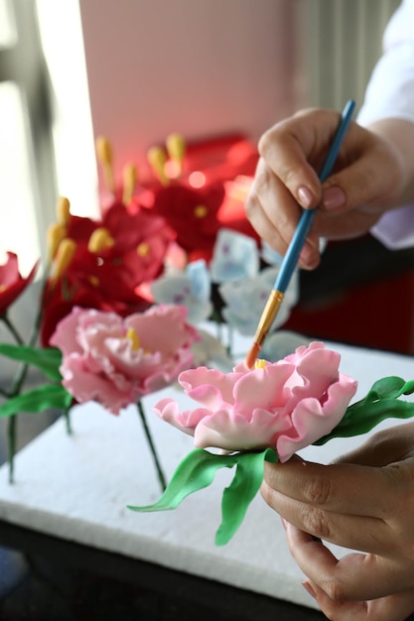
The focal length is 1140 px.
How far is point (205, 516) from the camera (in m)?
0.785
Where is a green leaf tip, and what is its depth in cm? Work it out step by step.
Position in the image: (205, 476)
Opposite edges: (127, 506), (276, 460)
Span in pixels = sqrt((276 - 127)^2 + (506 - 460)^2) = 156 px
True span: about 7.4 cm
Distance = focal length * true span / span in pixels = 1140 * 7.4 / 156 = 54.1 cm
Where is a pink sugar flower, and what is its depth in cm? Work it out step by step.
Position in the image: (264, 402)
Opposite edges: (161, 418), (355, 388)
Span in pixels = sqrt((355 - 161)^2 + (418 - 388)^2) = 196 px
True span: about 9.1 cm
Distance = focal length * true span / span in pixels = 1140 * 9.1 / 196 = 52.9 cm
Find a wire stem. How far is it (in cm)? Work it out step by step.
Position in the image: (152, 447)
Opposite edges: (138, 401), (164, 491)
Span in pixels = sqrt((164 - 138)^2 + (491 - 401)^2) = 94 px
True span: about 6.7 cm
Distance = focal length * true span / span in pixels = 1140 * 6.7 / 94 = 81.3 cm
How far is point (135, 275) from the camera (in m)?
0.900
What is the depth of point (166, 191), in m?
0.973
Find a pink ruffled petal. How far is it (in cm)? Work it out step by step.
Position in the image: (239, 430)
Opposite edges: (195, 434), (289, 425)
Span in pixels = sqrt((289 - 195)^2 + (434 - 425)^2) = 94 px
True span: about 4.4 cm
Distance = focal length * true span / span in pixels = 1140 * 4.4 / 94 = 53.4 cm
